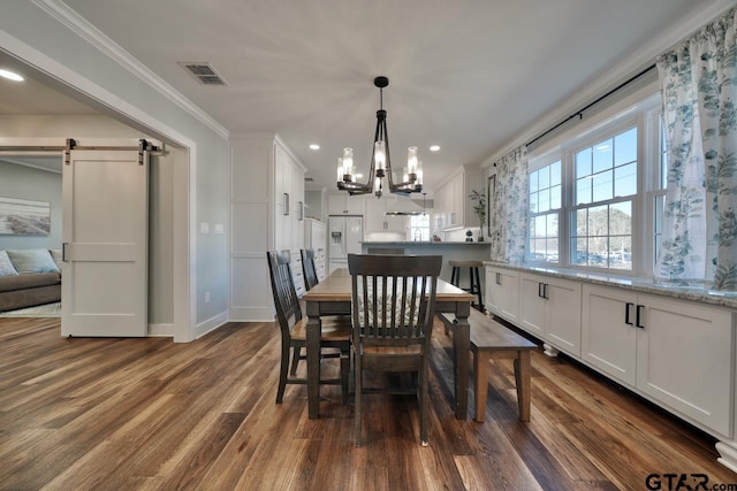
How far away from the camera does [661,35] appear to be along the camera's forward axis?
188cm

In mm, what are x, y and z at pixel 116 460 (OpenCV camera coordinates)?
(-1192, 1020, 1343)

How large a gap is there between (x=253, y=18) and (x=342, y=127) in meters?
1.70

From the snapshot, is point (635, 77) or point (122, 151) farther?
point (122, 151)

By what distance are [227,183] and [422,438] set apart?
3606 mm

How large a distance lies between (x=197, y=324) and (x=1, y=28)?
260 centimetres

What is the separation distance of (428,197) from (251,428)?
6909 millimetres

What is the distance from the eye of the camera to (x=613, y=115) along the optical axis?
2359 millimetres

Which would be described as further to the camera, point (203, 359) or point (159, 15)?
point (203, 359)

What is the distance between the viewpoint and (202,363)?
2457 mm

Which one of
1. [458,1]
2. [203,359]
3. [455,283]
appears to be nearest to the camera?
[458,1]

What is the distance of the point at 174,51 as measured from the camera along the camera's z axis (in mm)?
2121

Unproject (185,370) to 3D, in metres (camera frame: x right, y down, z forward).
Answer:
(-1.49, 1.03, 2.32)

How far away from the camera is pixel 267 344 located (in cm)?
294

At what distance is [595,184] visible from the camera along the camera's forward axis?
2723 mm

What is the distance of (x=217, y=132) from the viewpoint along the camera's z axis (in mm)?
3504

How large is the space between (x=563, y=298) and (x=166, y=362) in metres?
3.52

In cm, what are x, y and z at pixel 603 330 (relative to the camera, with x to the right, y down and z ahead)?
(172, 62, 207)

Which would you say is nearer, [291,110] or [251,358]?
[251,358]

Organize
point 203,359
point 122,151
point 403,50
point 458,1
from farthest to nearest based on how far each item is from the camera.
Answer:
point 122,151, point 203,359, point 403,50, point 458,1

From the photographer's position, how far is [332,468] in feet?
4.26

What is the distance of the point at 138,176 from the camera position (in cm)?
305

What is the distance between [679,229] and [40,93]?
5236 mm
